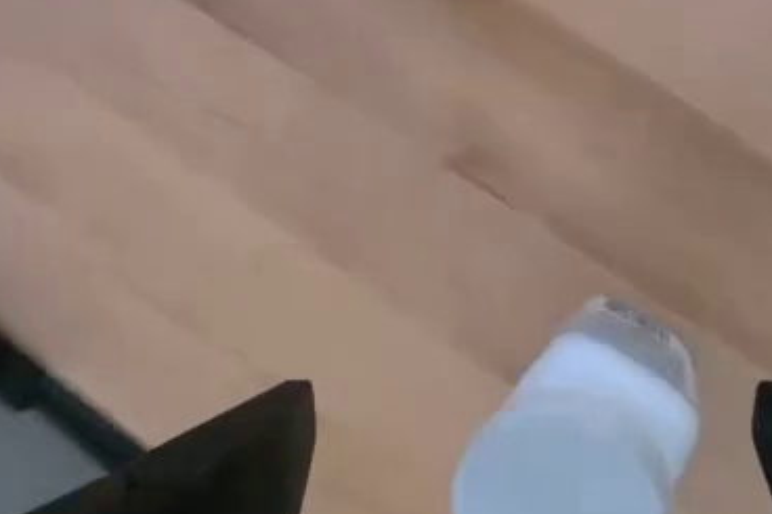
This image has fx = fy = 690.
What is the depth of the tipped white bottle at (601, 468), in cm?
11.9
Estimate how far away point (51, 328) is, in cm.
25.9
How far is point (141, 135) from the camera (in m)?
0.234
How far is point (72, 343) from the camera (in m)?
0.257
